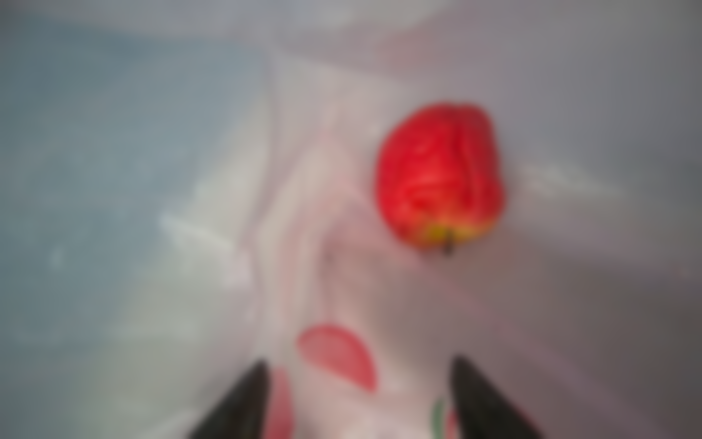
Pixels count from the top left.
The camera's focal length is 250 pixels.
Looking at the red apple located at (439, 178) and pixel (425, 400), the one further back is pixel (425, 400).
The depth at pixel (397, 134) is 131 millimetres.
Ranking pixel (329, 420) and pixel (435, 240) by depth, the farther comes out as pixel (329, 420).
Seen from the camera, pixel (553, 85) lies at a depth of 158 millimetres.
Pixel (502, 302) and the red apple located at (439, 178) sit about 75 millimetres from each other.
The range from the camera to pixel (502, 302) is 136 millimetres.
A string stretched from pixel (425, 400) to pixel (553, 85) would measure 198 millimetres.
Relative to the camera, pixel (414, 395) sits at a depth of 142 millimetres.
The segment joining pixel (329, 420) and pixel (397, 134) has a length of 170 millimetres.
